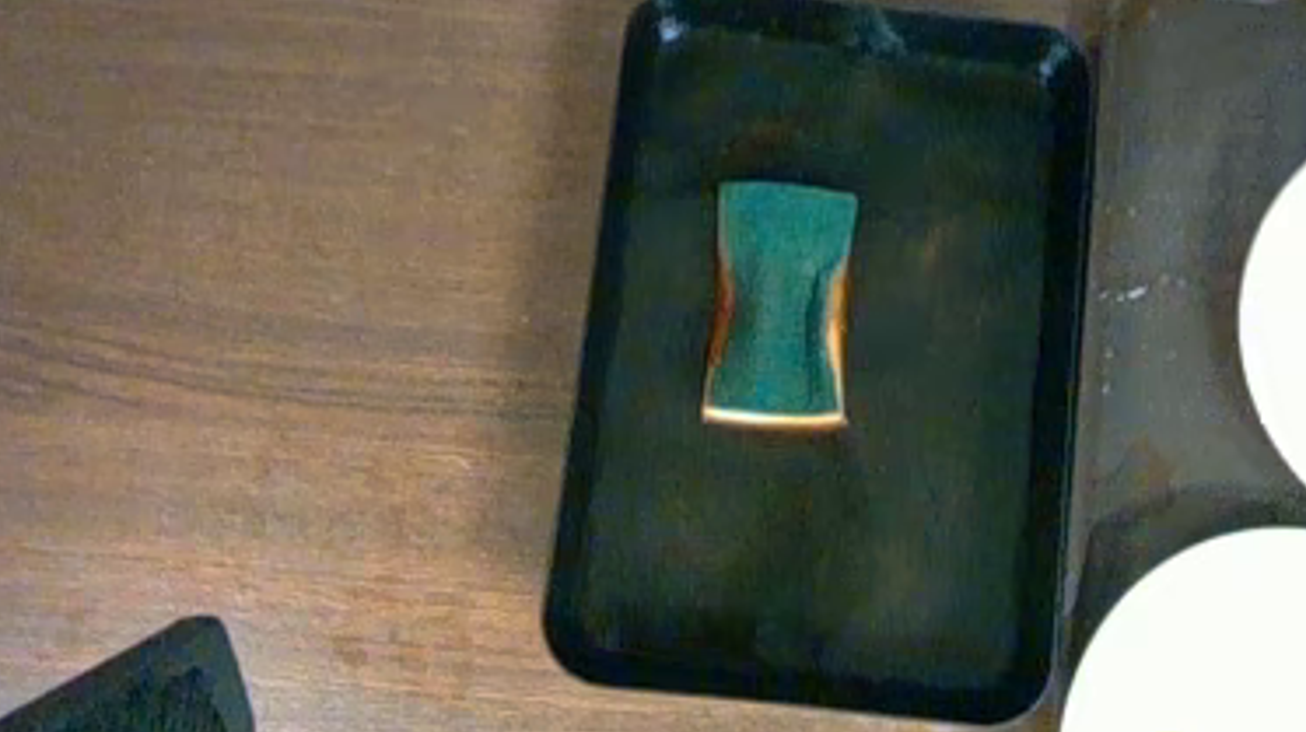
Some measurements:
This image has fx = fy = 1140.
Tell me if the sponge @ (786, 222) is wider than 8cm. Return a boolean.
False
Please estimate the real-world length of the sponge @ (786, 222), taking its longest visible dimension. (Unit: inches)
4in
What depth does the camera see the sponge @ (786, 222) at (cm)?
45cm
